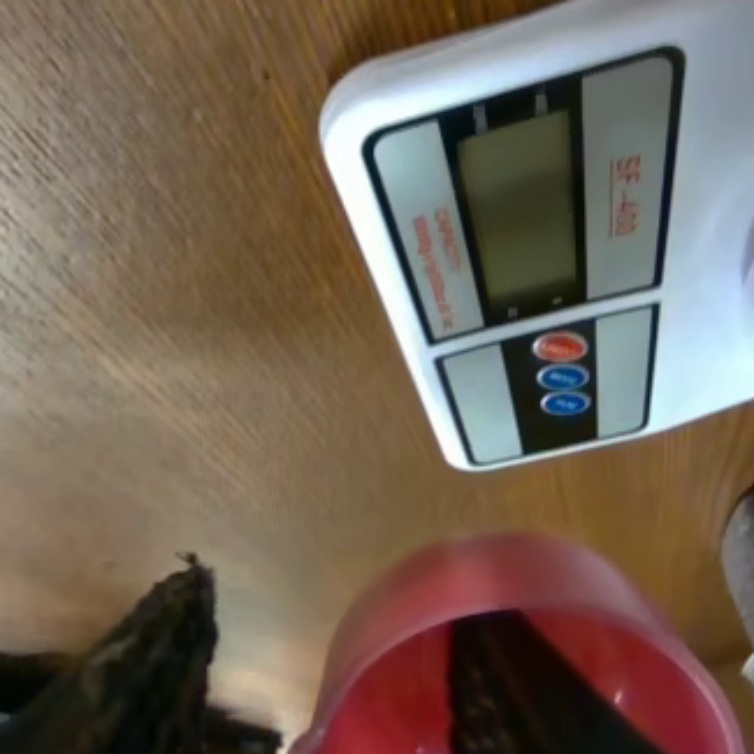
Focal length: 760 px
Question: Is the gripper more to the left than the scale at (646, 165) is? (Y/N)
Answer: Y

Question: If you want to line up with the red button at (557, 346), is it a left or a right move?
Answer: Relative to my fingers, the red button at (557, 346) is on my right.

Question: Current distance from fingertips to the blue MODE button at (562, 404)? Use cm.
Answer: The blue MODE button at (562, 404) lies roughly 13.9 cm from the fingertips.

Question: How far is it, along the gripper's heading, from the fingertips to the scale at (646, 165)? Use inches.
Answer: Counting only the direction the gripper points, the scale at (646, 165) is ahead of the jaw tips by 2.9 in.

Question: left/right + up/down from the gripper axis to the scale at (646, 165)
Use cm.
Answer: Aligning the claw with the scale at (646, 165) in gripper coordinates takes 5.9 cm to the right and 4.0 cm up.

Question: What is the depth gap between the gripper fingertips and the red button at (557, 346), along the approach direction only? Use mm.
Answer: Only counting the approach direction, the red button at (557, 346) is forward of the fingertip plane by 103 mm.

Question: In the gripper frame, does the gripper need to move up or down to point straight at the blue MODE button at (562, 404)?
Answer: For pointing at the blue MODE button at (562, 404), the required vertical shift in the end effector's frame is down.

